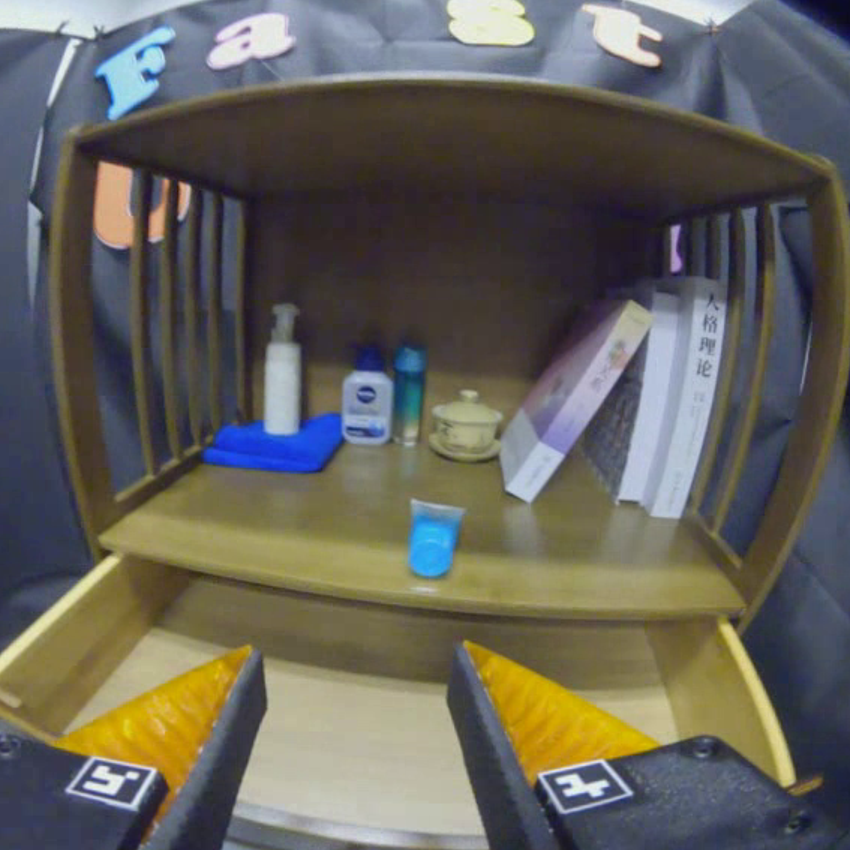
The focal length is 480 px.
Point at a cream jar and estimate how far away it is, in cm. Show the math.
Pixel: (466, 426)
Opposite edges: (428, 423), (500, 427)
Size in pixels = √((500 - 428)² + (427 - 423)²) = 72 px
Physical size ≈ 8.4 cm
Distance from the camera = focal length · physical size / size in pixels = 480 · 8.4 / 72 = 56.0 cm
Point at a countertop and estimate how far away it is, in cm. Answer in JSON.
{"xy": [597, 559], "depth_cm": 34.4}
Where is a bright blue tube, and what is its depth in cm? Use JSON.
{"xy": [433, 537], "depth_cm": 32.7}
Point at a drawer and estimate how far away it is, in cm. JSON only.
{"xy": [57, 643], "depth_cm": 27.6}
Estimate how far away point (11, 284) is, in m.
0.806
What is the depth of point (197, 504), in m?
0.423
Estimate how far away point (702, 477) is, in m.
0.383
